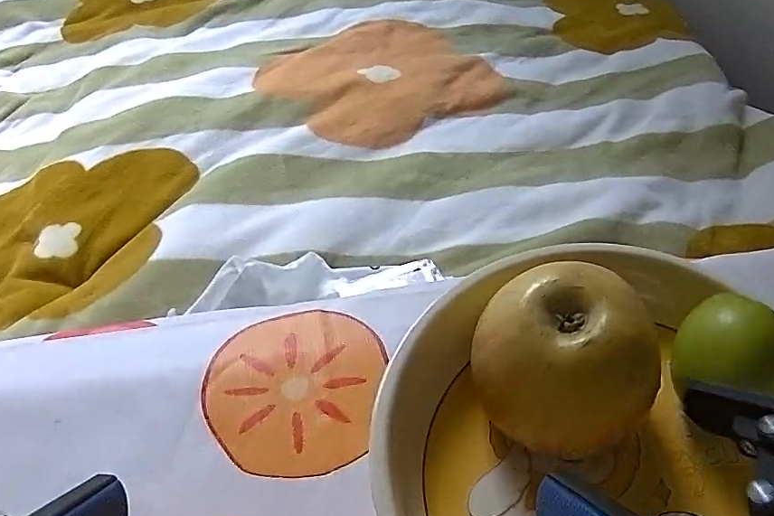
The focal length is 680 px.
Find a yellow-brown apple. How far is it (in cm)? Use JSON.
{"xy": [566, 343], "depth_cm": 21.7}
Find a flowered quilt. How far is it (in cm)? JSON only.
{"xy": [63, 152], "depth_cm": 72.1}
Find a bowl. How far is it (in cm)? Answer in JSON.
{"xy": [456, 491], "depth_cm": 24.6}
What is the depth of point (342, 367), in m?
0.293
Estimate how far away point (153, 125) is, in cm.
73.0
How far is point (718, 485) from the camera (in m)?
0.236
